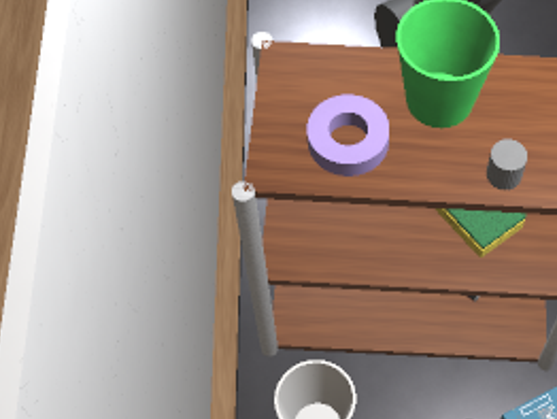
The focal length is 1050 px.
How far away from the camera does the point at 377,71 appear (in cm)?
89.5

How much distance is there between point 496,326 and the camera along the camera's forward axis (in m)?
1.131

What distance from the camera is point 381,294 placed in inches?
45.55

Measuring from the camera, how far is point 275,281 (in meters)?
0.992

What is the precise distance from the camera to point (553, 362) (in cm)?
109.4

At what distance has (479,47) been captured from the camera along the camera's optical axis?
837 millimetres

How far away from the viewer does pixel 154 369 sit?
1393 mm

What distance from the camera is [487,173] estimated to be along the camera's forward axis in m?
0.832

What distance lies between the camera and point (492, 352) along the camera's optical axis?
1.117m

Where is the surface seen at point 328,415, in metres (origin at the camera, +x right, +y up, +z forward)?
(0.053, -0.217, 1.101)
